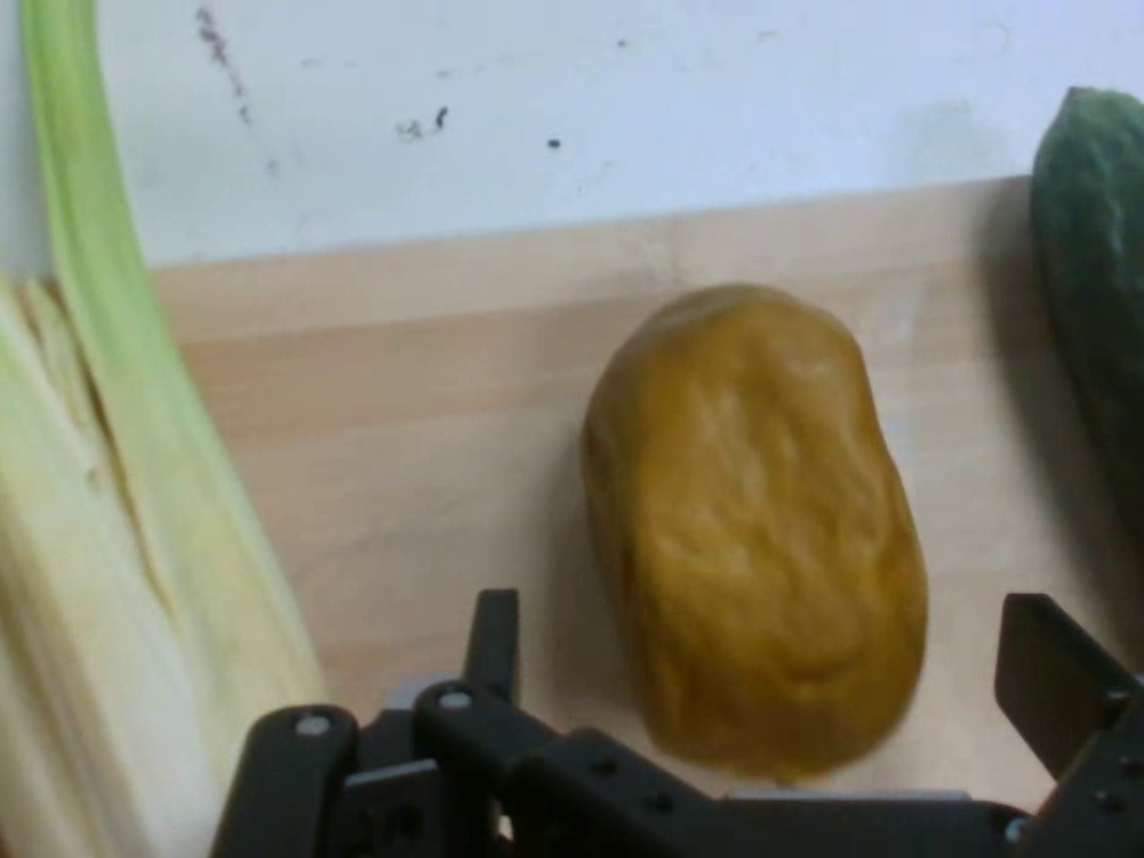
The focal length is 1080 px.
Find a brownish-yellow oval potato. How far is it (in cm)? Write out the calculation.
Position in the image: (757, 537)
Opposite edges: (684, 297), (823, 770)
Size in pixels = sqrt((823 - 684)^2 + (770 - 297)^2) = 493 px
Real size: about 10.3 cm
Distance = focal length * real size / size in pixels = 1080 * 10.3 / 493 = 22.6 cm
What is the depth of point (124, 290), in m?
0.246
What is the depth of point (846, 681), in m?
0.201
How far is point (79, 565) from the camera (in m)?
0.202
